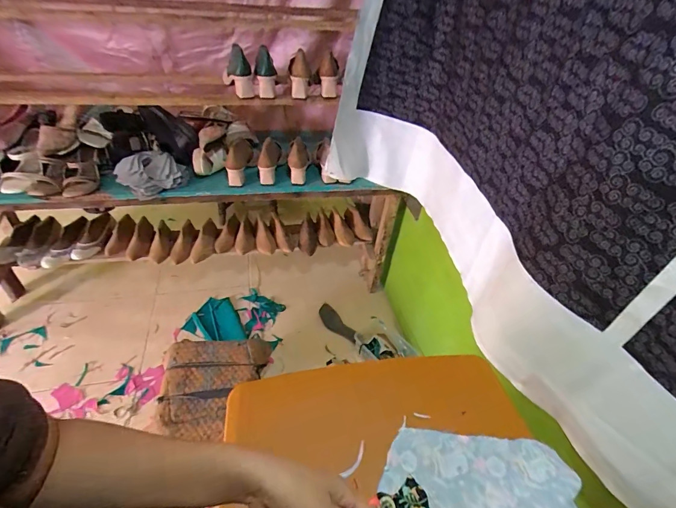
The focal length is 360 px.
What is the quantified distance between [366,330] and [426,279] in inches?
12.47

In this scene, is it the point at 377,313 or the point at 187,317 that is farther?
the point at 377,313

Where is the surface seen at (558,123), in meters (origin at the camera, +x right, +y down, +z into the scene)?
(0.370, -0.218, 0.607)

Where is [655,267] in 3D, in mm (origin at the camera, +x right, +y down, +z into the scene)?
(426, 18, 485)

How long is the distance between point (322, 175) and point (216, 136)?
1.151ft

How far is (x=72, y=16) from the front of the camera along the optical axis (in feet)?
3.288

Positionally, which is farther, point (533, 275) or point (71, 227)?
point (71, 227)

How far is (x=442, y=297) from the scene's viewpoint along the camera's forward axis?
139.1 centimetres

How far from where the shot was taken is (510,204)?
2.473ft

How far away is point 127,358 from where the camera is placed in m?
1.352

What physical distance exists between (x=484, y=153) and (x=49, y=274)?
1722mm

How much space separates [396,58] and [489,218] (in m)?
0.572

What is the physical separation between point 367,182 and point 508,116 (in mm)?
527

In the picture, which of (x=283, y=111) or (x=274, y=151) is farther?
(x=283, y=111)

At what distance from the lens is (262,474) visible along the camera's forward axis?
1.000ft

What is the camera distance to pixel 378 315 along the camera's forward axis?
1644 mm

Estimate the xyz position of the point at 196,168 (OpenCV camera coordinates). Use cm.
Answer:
(-44.8, -27.3, 114.8)

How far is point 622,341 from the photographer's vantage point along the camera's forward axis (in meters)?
0.543

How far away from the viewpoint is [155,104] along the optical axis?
1.106m

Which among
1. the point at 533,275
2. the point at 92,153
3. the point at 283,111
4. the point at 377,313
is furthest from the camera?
the point at 377,313

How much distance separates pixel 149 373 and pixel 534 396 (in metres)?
1.221

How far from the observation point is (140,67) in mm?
1241

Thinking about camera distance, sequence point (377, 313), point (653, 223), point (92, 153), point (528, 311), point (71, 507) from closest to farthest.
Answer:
point (71, 507)
point (653, 223)
point (528, 311)
point (92, 153)
point (377, 313)
